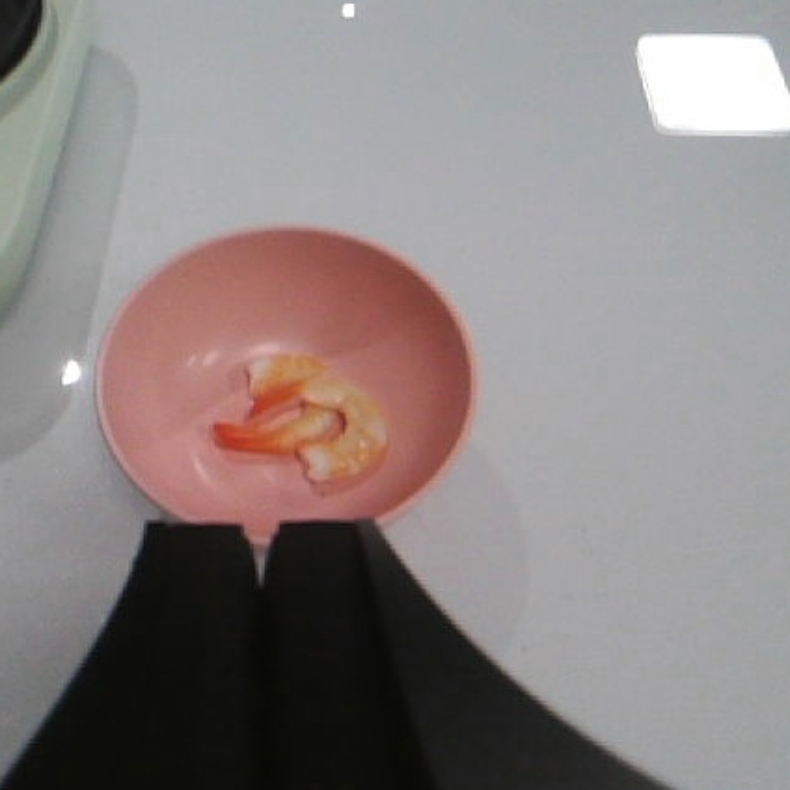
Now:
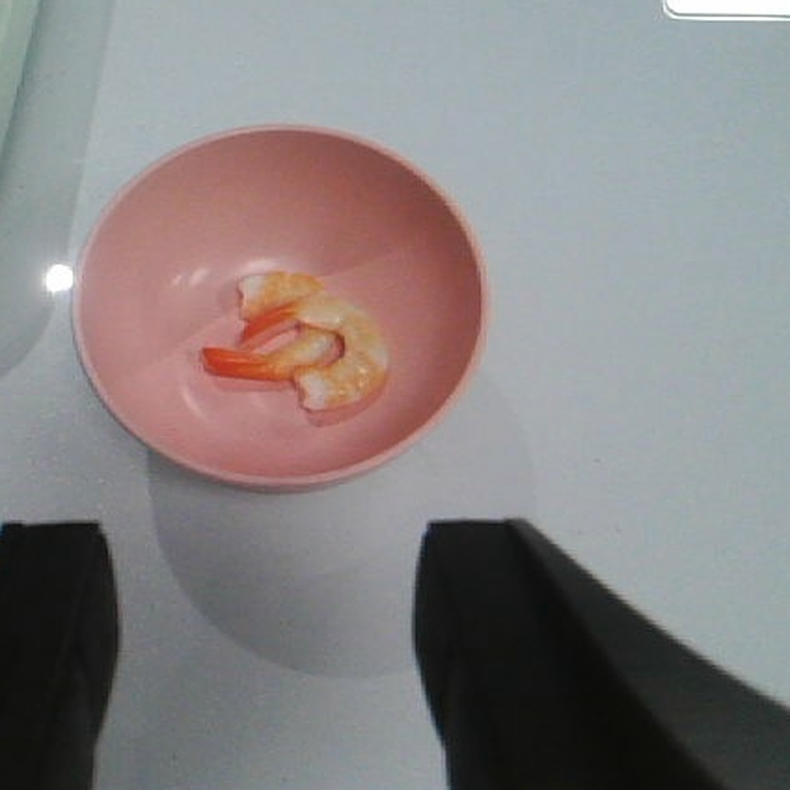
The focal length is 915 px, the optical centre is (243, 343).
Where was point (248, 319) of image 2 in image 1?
[256, 398]
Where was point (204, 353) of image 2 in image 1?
[214, 428]
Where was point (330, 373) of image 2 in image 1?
[333, 447]
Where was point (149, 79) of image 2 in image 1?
[166, 185]
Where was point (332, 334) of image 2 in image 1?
[334, 411]
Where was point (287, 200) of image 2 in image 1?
[291, 290]
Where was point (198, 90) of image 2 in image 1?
[210, 195]
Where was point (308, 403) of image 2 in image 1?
[312, 474]
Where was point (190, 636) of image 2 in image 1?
hidden
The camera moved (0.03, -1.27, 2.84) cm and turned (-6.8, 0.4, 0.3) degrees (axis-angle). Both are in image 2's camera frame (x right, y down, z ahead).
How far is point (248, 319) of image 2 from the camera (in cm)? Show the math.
Match in image 1: (256, 398)
Lens distortion: small
Without the rotation = (256, 398) rotated by (6.8, -0.4, -0.3) degrees = (250, 289)
Shift in y = 289 - 319 = -30 px
Pixels from centre = 289 - 343 = -54 px
Depth = (focal length × move down - pixels from centre × move ahead) / shift = (915 × (-1.27) - (-54) × 2.84) / (-30) = (-1162.05 - (-153.36)) / (-30) = -1008.69 / (-30) = 33.6 cm
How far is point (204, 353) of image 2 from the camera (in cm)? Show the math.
Match in image 1: (214, 428)
Lens distortion: small
Without the rotation = (214, 428) rotated by (6.8, -0.4, -0.3) degrees = (208, 319)
Shift in y = 319 - 353 = -34 px
Pixels from centre = 319 - 343 = -24 px
Depth = (focal length × move down - pixels from centre × move ahead) / shift = (915 × (-1.27) - (-24) × 2.84) / (-34) = (-1162.05 - (-68.16)) / (-34) = -1093.89 / (-34) = 32.2 cm
